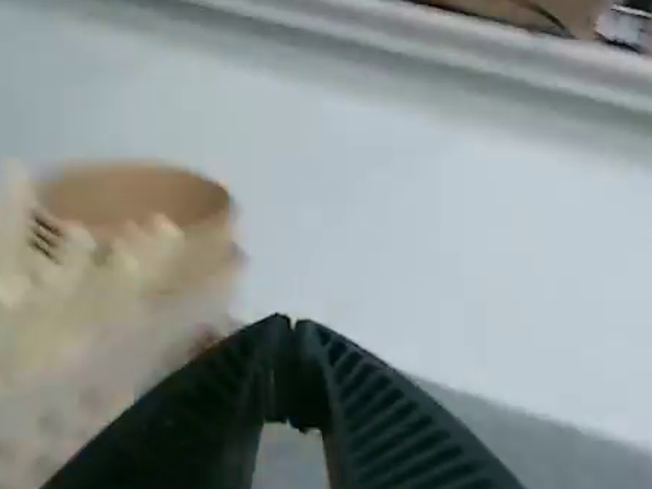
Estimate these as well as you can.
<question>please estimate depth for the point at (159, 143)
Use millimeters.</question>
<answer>510mm</answer>
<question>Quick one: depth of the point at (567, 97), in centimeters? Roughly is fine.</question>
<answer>42cm</answer>
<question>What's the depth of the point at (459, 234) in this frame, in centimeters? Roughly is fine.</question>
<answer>47cm</answer>
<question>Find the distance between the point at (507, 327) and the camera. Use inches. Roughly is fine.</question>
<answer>19in</answer>
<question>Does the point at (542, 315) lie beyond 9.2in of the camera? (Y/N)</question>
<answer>Y</answer>
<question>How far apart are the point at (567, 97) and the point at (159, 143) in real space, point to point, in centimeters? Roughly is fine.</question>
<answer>30cm</answer>
